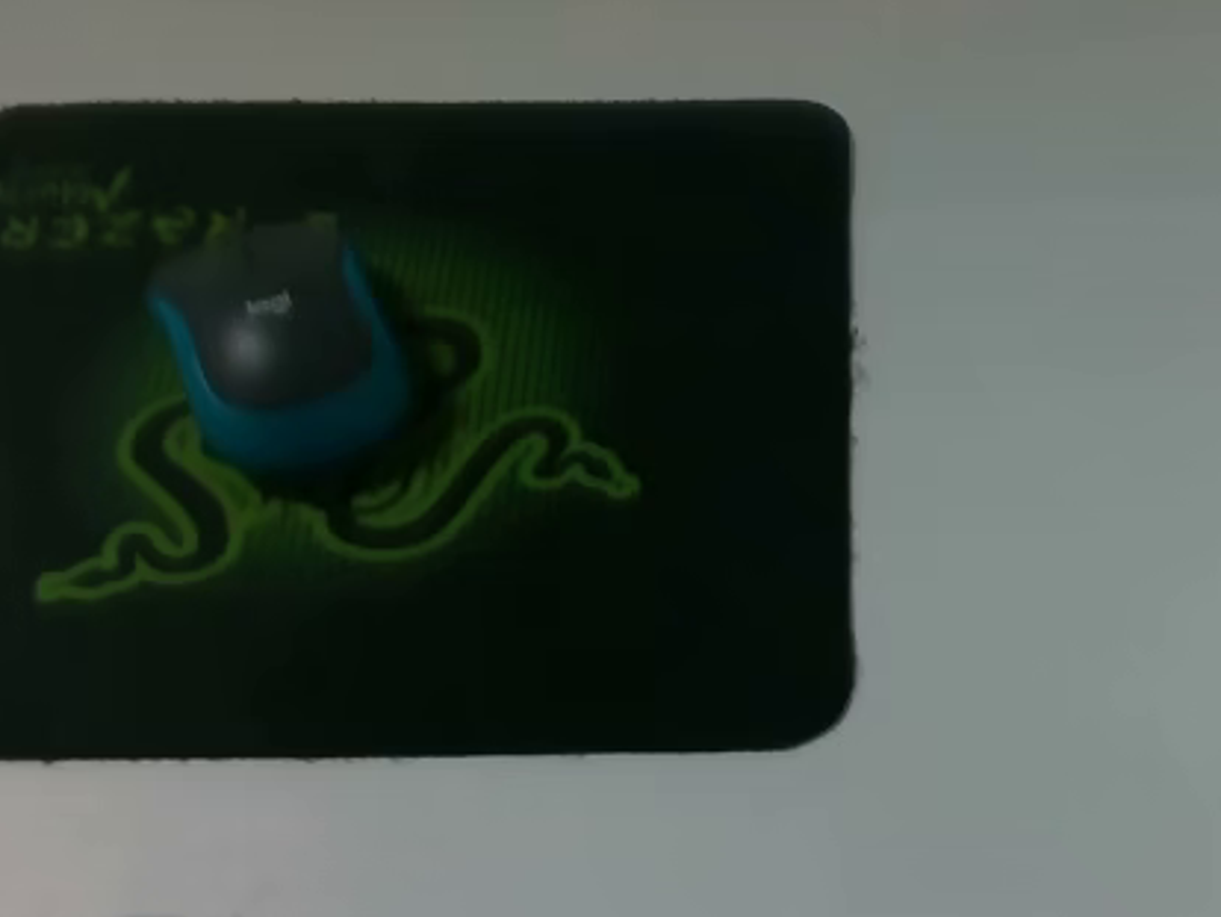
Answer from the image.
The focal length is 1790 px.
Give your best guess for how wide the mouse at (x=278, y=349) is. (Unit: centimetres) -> 5.3 centimetres.
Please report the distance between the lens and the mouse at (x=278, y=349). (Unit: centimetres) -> 45.3 centimetres.
